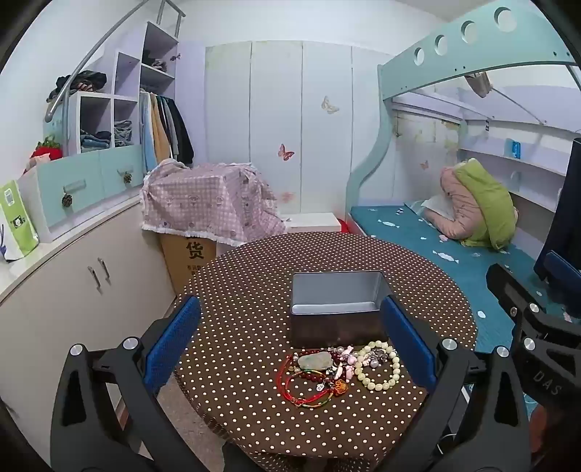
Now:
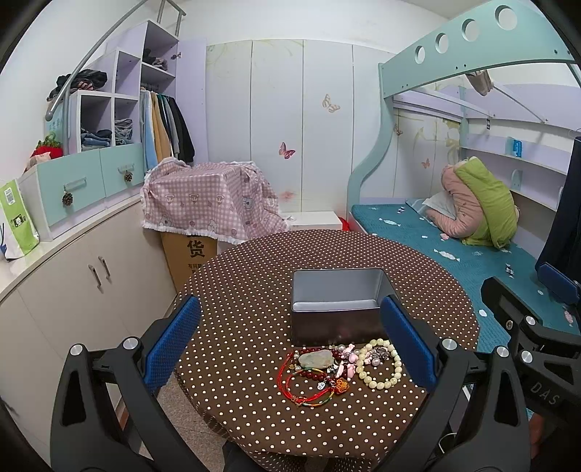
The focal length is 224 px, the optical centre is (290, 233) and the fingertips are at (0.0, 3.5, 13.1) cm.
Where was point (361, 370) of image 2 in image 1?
[360, 372]
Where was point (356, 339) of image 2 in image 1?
[355, 341]
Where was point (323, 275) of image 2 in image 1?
[322, 278]
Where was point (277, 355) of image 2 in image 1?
[277, 357]
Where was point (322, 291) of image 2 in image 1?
[321, 294]
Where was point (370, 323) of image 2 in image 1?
[369, 325]
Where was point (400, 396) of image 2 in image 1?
[398, 397]
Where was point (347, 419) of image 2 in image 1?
[346, 420]
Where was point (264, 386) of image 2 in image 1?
[264, 387]
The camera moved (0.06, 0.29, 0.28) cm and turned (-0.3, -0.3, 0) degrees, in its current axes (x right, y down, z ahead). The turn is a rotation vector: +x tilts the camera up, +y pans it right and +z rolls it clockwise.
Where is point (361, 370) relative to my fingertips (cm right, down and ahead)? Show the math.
In image 1: (360, 372)
Lens distortion: too large to triangulate
Depth by eye: about 22.6 cm
Right of the camera: about 8.7 cm
Down from the camera: about 16.7 cm
From the fingertips = (right, down, depth) - fingertips = (8.7, 16.7, 22.6) - (0.0, 3.5, 13.1) = (8.7, 13.2, 9.5) cm
Would the fingertips close on that exact spot? no
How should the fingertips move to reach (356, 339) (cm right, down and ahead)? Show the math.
In image 1: (355, 341)
Lens distortion: too large to triangulate
Depth by eye: about 27.0 cm
Right of the camera: about 9.0 cm
Down from the camera: about 14.4 cm
From the fingertips = (right, down, depth) - fingertips = (9.0, 14.4, 27.0) - (0.0, 3.5, 13.1) = (9.0, 10.9, 13.9) cm
Would the fingertips close on that exact spot? no
